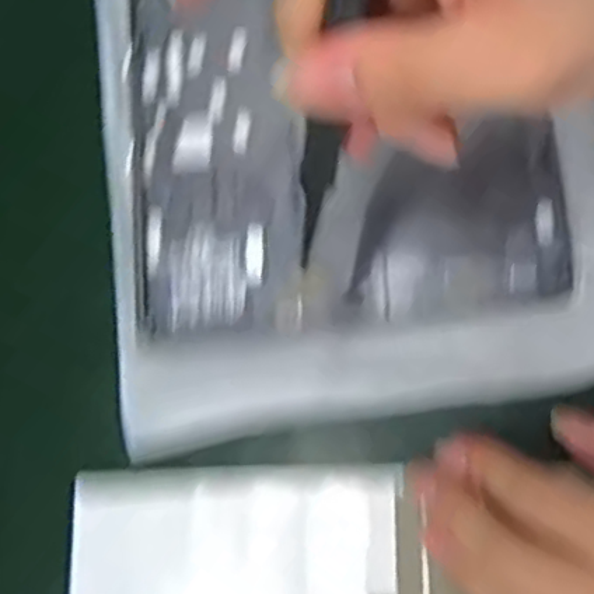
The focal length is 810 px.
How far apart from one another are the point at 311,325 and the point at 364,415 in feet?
0.13

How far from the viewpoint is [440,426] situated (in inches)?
12.21

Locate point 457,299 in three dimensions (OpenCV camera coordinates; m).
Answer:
(0.063, 0.001, 0.316)

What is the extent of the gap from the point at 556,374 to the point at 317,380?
0.297ft

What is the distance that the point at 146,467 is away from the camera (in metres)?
0.34

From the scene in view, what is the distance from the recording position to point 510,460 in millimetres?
297

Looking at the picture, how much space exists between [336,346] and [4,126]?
415 mm

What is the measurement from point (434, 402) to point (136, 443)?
11.1cm

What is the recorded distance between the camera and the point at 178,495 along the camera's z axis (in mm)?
337

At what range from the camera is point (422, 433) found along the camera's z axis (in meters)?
0.31

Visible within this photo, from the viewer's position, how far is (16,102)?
639 millimetres

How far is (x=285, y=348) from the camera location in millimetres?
322

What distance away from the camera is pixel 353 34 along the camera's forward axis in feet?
0.60

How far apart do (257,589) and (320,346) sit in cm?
9.1

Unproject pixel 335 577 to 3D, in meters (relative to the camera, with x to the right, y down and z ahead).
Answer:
(0.017, 0.103, 0.328)

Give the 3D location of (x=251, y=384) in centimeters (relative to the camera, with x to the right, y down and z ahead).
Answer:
(-1.5, 3.1, 32.2)

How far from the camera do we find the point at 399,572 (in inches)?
12.74

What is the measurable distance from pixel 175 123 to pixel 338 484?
6.16 inches
